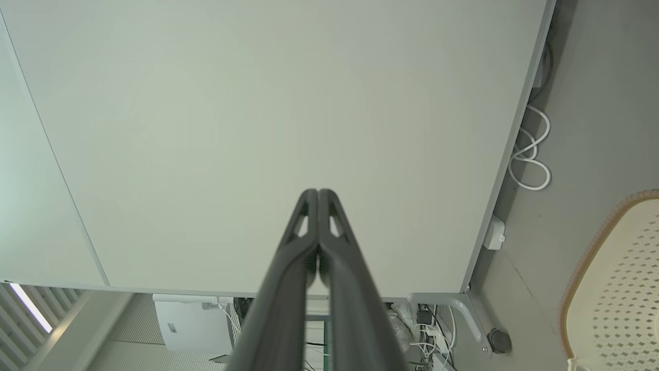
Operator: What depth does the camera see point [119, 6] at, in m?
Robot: 0.572 m.
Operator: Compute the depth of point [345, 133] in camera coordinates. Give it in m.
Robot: 0.711 m.
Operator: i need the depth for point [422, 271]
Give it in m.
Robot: 0.929 m.
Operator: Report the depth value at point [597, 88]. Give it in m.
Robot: 0.555 m.
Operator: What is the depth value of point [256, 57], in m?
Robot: 0.628 m.
